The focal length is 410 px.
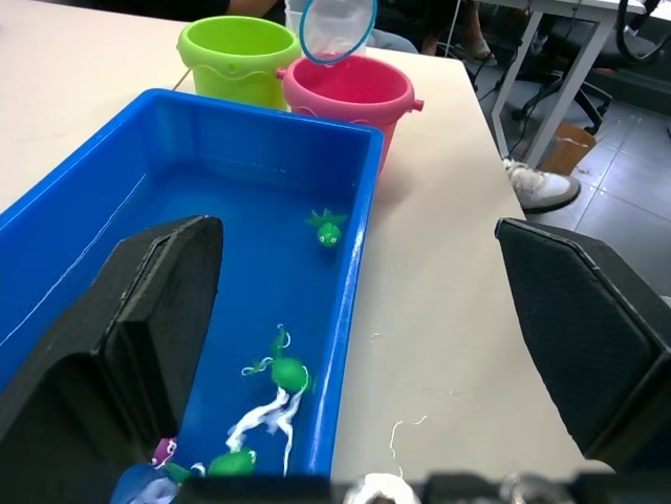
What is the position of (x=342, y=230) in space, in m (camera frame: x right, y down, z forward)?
(0.007, -0.016, 0.327)

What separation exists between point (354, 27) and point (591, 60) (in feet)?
3.560

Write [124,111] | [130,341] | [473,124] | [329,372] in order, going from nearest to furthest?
[130,341] → [329,372] → [124,111] → [473,124]

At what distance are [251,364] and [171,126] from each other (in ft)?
0.730

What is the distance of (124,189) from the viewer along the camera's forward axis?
0.303 m

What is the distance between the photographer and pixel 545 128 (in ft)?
4.209

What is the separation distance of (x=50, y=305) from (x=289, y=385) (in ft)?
0.478

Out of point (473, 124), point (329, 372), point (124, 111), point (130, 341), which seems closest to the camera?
point (130, 341)

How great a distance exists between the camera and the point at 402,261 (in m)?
0.322

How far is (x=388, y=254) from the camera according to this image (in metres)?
0.327

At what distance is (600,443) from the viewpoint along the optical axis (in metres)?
0.067

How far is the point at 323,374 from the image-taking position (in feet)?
0.572

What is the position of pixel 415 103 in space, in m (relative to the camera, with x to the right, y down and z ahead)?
(0.071, -0.127, 0.354)

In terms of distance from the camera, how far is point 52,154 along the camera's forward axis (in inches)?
13.87

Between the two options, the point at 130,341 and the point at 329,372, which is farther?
the point at 329,372

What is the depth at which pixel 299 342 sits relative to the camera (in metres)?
0.244

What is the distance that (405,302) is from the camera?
291mm

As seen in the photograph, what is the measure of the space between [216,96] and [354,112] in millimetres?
131

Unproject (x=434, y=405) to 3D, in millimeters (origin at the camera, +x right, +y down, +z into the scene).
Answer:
(59, 90, 239)

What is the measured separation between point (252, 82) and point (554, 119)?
1.197 m

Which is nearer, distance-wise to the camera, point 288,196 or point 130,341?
point 130,341

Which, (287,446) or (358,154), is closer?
(287,446)
